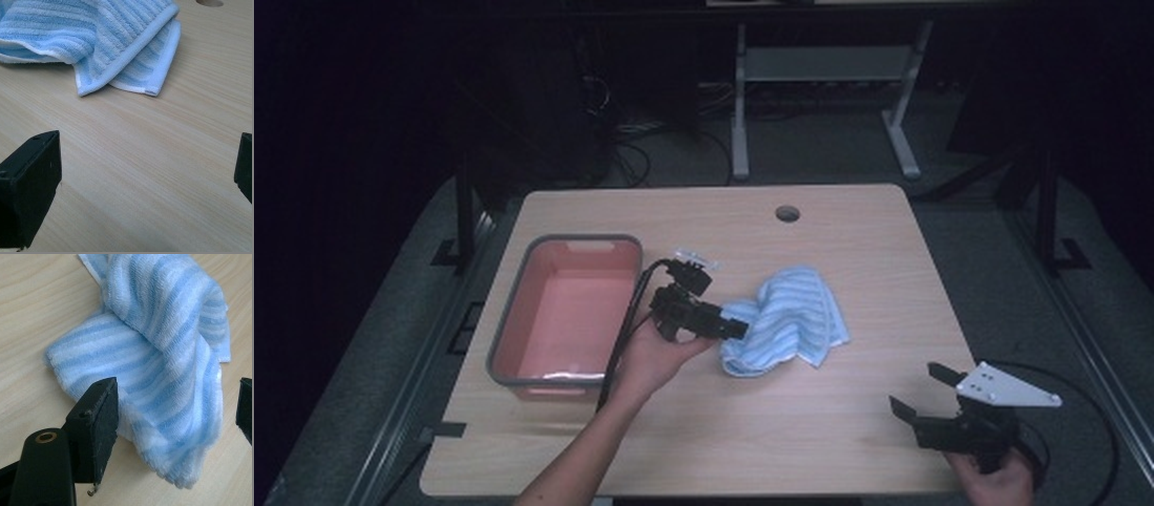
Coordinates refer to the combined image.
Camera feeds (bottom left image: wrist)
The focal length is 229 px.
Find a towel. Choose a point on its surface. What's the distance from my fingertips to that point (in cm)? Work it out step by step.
Where the fingertips would meet: at (178, 395), depth ≈ 11.4 cm
Towel: at (167, 375), depth ≈ 15.6 cm
Forward = object depth − fingertip depth = 15.6 − 11.4 = 4.2 cm
Right of the fingertips ≈ -0.4 cm
Down from the fingertips ≈ -1.1 cm
Total distance = √(forward² + right² + down²) = √(4.2² + (-0.4)² + (-1.1)²) = 4.4 cm
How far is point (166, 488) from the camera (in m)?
0.18
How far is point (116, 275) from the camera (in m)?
0.16
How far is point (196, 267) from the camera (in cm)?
17.6
